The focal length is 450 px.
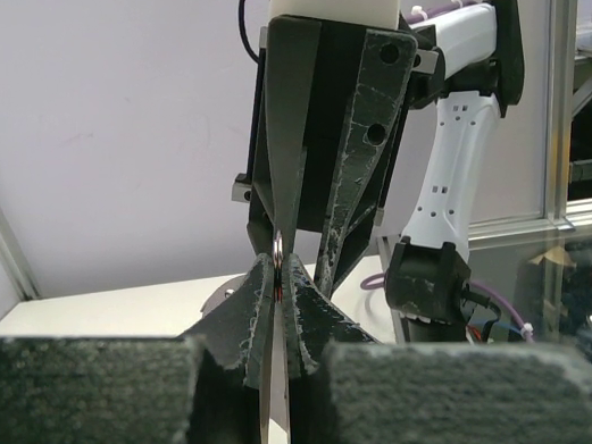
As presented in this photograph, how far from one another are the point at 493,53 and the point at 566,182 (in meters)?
0.364

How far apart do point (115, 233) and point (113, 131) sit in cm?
20.3

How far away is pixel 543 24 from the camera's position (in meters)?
0.645

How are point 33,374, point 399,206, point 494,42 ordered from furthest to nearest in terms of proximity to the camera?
1. point 399,206
2. point 494,42
3. point 33,374

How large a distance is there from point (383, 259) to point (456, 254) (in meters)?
0.298

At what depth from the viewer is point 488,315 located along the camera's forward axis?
1.814 feet

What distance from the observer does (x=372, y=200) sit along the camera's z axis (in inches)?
8.53

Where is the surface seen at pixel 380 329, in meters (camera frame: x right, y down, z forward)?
(0.111, 0.143, 0.598)

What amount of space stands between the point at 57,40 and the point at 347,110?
2.237ft

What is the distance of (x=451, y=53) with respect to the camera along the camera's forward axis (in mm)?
408

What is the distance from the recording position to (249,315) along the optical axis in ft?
0.304

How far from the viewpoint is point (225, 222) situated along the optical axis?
0.812 metres

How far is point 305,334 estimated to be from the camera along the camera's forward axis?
0.082 m

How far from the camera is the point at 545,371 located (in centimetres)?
3.3

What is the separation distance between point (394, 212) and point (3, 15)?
71.9cm

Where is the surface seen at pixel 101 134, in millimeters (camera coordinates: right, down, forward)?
(-335, -151, 750)

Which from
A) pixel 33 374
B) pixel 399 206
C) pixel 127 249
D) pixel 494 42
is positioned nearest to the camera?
pixel 33 374

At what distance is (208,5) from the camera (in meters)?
0.644

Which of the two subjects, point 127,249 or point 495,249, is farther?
point 127,249

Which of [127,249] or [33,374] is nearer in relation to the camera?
[33,374]

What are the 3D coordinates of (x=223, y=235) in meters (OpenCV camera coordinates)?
(-0.135, 0.025, 0.824)

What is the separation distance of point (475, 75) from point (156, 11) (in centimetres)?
46.6

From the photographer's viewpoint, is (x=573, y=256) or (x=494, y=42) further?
(x=573, y=256)
